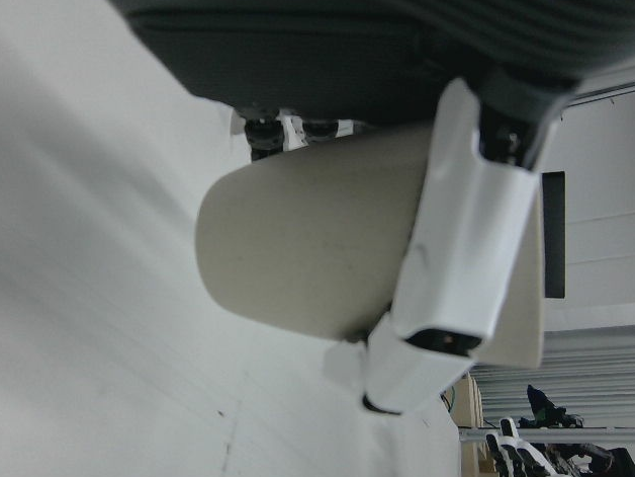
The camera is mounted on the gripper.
Say the depth of the spot at pixel (x=284, y=155). [mm] Roughly is fine. 145 millimetres.
Say the depth of the spot at pixel (x=303, y=268). [mm] Roughly is fine. 132 millimetres.
Say the depth of the spot at pixel (x=366, y=352). [mm] Roughly is fine. 122 millimetres.
Say the depth of the spot at pixel (x=128, y=327). [mm] Roughly is fine. 297 millimetres.
